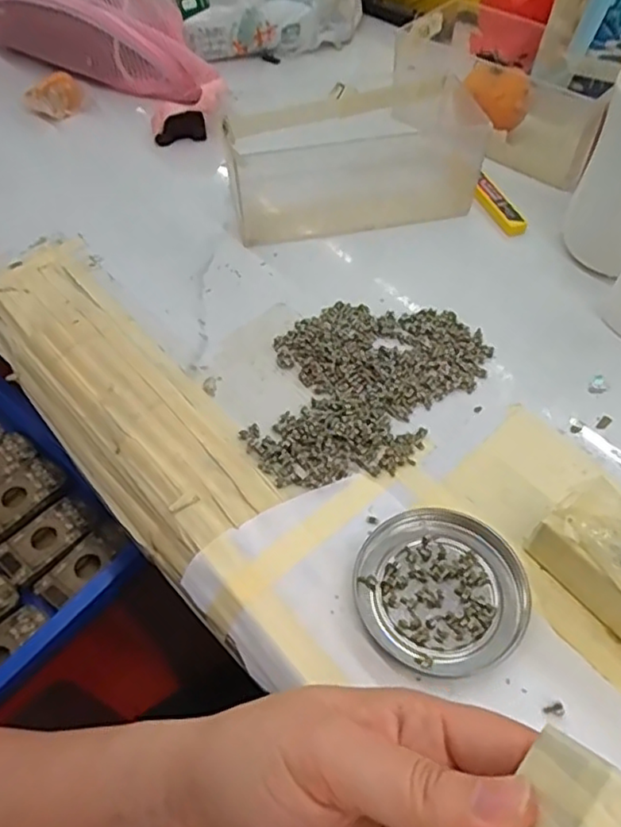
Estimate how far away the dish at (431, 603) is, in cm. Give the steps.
Edges: (353, 593), (530, 593)
Real size ≈ 8.4 cm
Size in pixels = 530 − 353 = 177 px
Focal length ≈ 640 px
Depth = focal length × real size / size in pixels = 640 × 8.4 / 177 = 30.4 cm
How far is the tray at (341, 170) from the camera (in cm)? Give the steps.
Edges: (230, 172), (490, 132)
Real size ≈ 19.6 cm
Size in pixels = √((490 − 230)² + (172 − 132)²) = 263 px
Depth = focal length × real size / size in pixels = 640 × 19.6 / 263 = 47.7 cm
